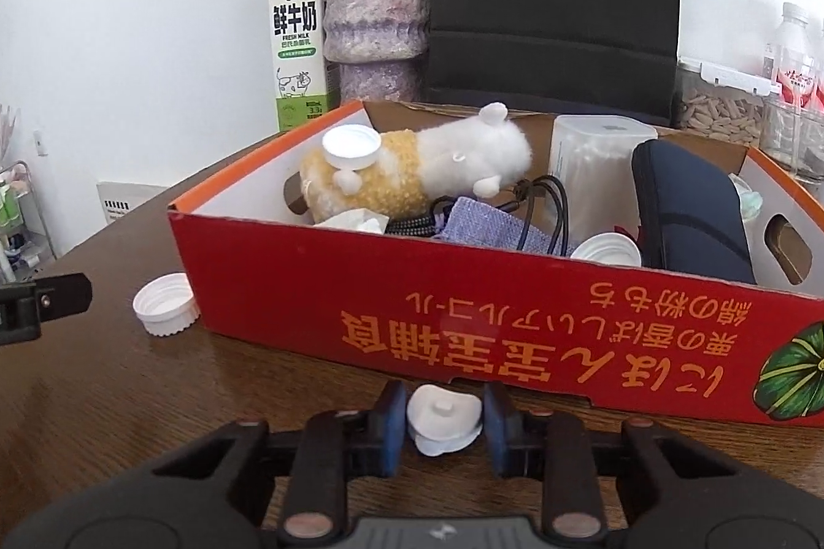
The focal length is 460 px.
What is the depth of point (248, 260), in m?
0.18
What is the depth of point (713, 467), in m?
0.07
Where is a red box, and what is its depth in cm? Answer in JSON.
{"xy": [505, 326], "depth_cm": 16.2}
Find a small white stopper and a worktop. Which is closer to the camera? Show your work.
Small white stopper: pixel (444, 421), depth ~ 12.5 cm
Worktop: pixel (137, 424), depth ~ 17.2 cm
Comparison: 12.5 < 17.2
Answer: small white stopper
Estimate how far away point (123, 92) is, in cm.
76.6
